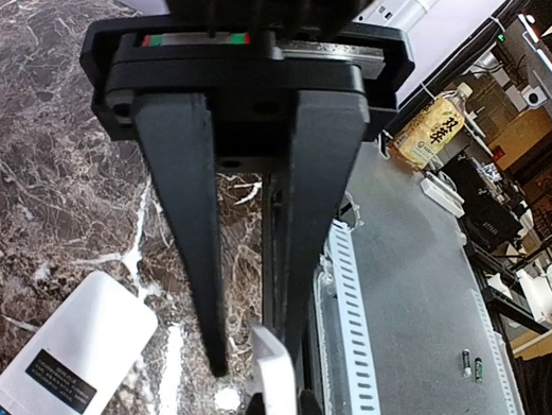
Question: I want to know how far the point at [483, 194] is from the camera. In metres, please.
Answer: 3.013 metres

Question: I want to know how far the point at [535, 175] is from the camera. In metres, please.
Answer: 3.556 metres

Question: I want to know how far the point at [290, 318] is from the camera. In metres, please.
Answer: 0.098 metres

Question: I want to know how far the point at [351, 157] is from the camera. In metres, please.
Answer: 0.097 metres

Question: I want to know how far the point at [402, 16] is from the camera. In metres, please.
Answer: 0.353 metres

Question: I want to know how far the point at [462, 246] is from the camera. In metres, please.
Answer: 0.694 metres

